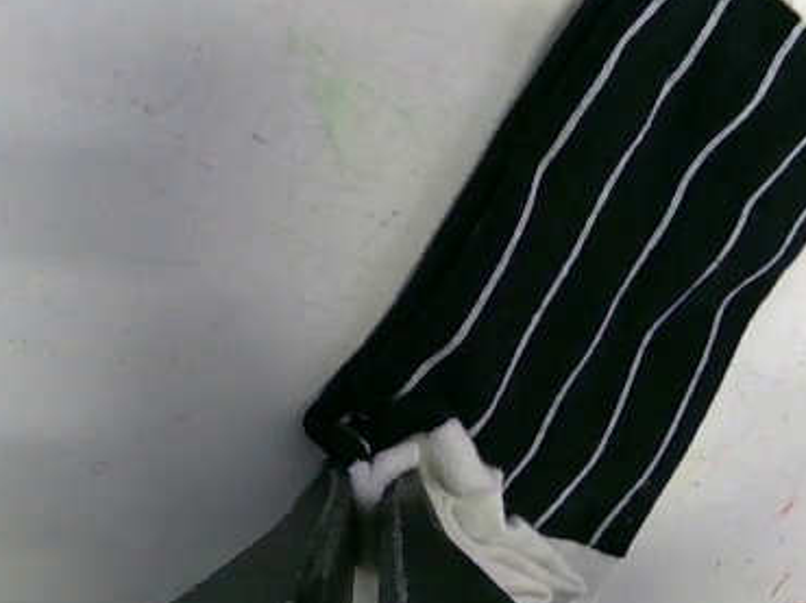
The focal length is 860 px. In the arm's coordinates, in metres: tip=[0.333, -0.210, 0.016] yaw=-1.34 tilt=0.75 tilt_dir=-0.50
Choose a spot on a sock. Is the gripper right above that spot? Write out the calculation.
Sock: pixel (543, 368)
Going straight down, the gripper lands at: (350, 463)
Error right in the picture ≈ 0.040 m
Error up in the picture ≈ 0.012 m
Picture right, in the arm's axes = (cos(yaw), sin(yaw)) = (cos(-1.34), sin(-1.34)) = (0.229, -0.973)
Picture up, in the arm's axes = (-sin(yaw), cos(yaw)) = (0.973, 0.229)
Move = error right · picture right + error up · picture up = 0.040 · (0.229, -0.973) + 0.012 · (0.973, 0.229) = (0.021, -0.036) m
Goal = tip + move = (0.333, -0.210) + (0.021, -0.036) = (0.354, -0.246) m
Distance to move = √(0.021² + (-0.036)²) = 0.042 m
Lined up (within 0.02 m)? 0.042 ≥ 0.02, so no
